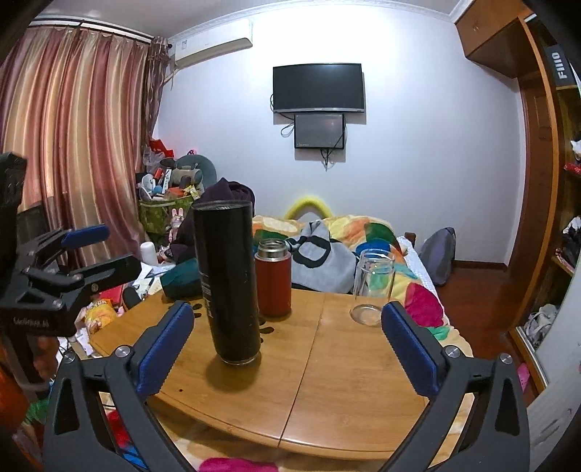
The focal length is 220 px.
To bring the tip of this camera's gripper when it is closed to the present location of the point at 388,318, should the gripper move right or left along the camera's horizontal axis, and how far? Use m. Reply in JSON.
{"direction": "right", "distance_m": 0.051}

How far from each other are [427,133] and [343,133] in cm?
73.0

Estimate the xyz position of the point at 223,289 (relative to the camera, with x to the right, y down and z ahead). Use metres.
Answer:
(-0.063, 0.049, 0.218)

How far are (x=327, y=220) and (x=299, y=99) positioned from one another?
1.09m

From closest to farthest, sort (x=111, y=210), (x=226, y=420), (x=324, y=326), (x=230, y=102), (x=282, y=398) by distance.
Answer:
(x=226, y=420) < (x=282, y=398) < (x=324, y=326) < (x=111, y=210) < (x=230, y=102)

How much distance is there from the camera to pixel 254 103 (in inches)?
66.68

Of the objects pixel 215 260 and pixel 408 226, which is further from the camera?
pixel 408 226

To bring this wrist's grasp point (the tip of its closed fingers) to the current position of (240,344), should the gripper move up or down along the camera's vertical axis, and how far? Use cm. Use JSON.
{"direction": "down", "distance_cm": 8.6}

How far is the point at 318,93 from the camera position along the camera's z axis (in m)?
1.49

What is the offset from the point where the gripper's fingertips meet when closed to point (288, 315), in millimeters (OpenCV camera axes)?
(3, 94, 253)

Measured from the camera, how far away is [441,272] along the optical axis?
1.45 meters

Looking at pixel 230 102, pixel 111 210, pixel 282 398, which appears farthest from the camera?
pixel 230 102

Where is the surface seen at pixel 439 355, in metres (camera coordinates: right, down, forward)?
(0.060, 0.044, 0.063)

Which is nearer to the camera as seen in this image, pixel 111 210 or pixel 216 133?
pixel 111 210

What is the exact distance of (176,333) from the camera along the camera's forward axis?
8.9cm

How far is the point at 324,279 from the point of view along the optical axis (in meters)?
0.61

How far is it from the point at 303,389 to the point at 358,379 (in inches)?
2.87

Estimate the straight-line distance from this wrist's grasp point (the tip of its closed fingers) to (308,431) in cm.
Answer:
16.7

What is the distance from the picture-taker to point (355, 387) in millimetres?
225

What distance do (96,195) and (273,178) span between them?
5.124 ft

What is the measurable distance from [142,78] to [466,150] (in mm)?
3141

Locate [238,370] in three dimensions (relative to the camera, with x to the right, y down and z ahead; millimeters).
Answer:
(-62, 169, 255)

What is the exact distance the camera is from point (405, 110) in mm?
1398

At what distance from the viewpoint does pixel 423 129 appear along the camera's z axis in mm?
1410

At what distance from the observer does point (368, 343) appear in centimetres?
30.3

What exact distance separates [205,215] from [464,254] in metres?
2.29

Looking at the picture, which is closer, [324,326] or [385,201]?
[324,326]
